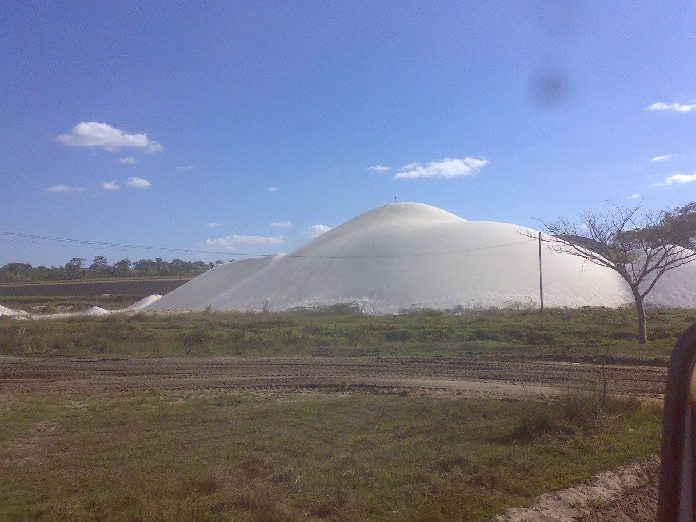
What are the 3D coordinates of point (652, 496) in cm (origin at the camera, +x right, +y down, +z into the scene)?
(309, 240, 512)

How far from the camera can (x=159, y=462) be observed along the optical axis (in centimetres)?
621

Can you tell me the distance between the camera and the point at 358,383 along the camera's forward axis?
12.3 meters

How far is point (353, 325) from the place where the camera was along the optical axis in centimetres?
2686

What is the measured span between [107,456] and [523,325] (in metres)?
21.0

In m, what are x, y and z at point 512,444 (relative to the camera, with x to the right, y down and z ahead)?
(2.19, 2.44, 6.68)

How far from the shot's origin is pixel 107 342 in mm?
23347

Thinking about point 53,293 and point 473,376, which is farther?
point 53,293

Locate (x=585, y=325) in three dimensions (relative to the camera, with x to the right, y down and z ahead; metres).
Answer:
(10.78, 2.93, 22.73)

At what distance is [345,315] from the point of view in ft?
121

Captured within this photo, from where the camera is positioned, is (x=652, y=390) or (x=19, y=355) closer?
(x=652, y=390)

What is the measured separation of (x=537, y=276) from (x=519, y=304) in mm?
7092

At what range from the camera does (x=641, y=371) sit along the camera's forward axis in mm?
13170

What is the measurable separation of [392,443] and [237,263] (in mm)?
61981

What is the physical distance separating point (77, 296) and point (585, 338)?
69.3 m

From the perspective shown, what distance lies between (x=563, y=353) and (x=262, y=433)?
12.3 meters

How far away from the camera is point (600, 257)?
22.4 meters

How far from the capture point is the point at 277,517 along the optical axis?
14.4ft

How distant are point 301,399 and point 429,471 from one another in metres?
5.26

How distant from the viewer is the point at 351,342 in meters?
22.6

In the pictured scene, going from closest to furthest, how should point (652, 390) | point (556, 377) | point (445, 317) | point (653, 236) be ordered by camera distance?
1. point (652, 390)
2. point (556, 377)
3. point (653, 236)
4. point (445, 317)

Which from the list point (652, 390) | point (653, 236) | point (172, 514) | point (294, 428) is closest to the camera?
point (172, 514)

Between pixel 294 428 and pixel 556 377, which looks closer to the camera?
pixel 294 428
